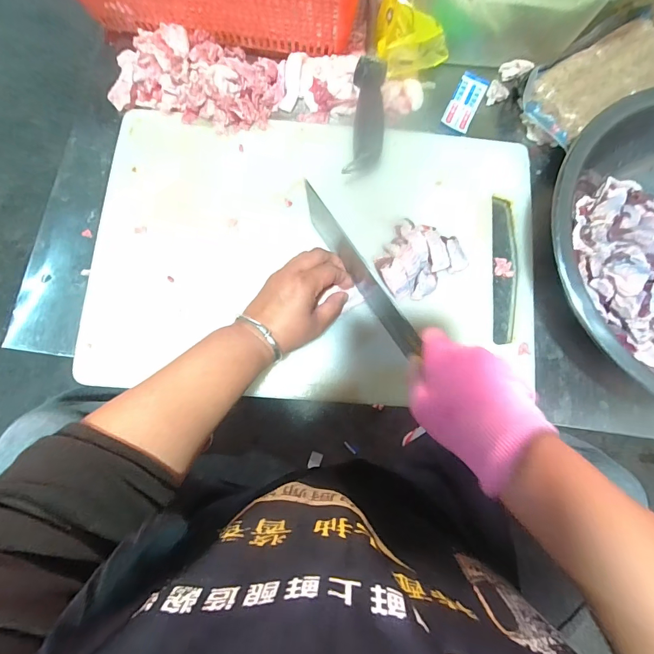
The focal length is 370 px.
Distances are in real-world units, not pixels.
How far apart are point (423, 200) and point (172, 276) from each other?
0.291 metres

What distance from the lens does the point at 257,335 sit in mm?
318

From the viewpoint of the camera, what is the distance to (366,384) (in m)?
0.389

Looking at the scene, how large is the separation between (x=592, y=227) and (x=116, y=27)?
598 millimetres

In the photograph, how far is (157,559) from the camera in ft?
0.703

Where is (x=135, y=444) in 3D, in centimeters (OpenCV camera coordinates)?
(-12.4, 7.5, 23.5)

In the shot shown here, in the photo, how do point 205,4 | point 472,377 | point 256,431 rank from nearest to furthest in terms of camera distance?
point 472,377 → point 205,4 → point 256,431

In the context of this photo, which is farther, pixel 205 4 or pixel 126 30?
pixel 126 30

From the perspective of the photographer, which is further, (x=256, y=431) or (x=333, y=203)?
(x=256, y=431)

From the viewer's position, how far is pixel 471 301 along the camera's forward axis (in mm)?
400

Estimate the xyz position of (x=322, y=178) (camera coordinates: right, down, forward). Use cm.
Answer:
(-0.5, -16.8, 41.3)

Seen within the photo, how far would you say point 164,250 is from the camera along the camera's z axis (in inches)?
15.45

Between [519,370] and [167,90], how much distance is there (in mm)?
498

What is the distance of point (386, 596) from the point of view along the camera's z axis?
16.4cm

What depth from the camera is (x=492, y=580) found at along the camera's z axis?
0.748 ft

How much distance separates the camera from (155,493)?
0.765ft

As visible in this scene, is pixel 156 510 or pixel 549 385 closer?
pixel 156 510

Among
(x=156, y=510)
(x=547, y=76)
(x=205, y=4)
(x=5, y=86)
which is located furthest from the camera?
(x=5, y=86)

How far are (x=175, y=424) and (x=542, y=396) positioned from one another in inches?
14.59

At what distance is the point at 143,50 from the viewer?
1.333 feet

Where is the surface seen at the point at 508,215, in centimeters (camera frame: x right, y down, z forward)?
(21.3, -13.1, 42.7)

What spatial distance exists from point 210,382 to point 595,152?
436 millimetres

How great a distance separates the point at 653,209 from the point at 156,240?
22.16 inches
